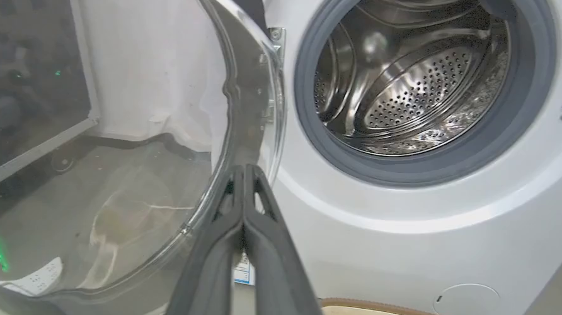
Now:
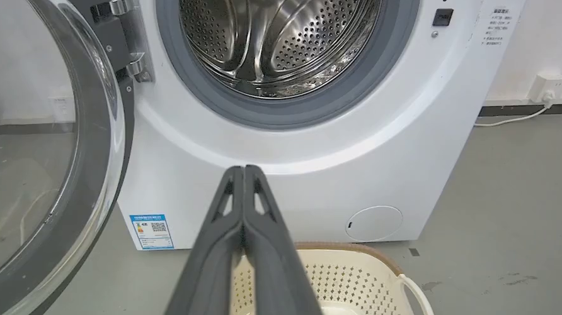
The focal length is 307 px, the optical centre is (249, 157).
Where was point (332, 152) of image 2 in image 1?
[434, 217]
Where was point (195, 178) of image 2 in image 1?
[290, 218]
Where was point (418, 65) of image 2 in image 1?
[542, 144]
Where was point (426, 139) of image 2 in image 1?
[541, 221]
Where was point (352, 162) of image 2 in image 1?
[455, 231]
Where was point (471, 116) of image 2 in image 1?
out of view
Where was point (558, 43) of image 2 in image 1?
out of view
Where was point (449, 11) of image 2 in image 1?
out of view
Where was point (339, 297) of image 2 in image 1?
out of view
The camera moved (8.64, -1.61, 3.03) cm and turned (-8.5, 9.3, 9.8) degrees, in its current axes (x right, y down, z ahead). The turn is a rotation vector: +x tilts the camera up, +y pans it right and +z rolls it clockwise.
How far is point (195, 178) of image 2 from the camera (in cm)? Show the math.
Same point in image 1: (290, 218)
Lens distortion: small
With the camera's turn undone = (290, 218) rotated by (8.5, -9.3, -9.8) degrees = (245, 168)
Disparity in x = 245 - 195 = 50 px
Pixels from centre = 245 - 249 = -4 px
Depth = (focal length * move right - pixels from centre * move ahead) / disparity = (307 * 8.64 - (-4) * 3.03) / 50 = (2652.48 - (-12.12)) / 50 = 2664.6 / 50 = 53.3 cm
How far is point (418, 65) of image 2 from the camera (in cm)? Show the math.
Same point in image 1: (542, 144)
Lens distortion: too large to triangulate
Depth ~ 43.2 cm
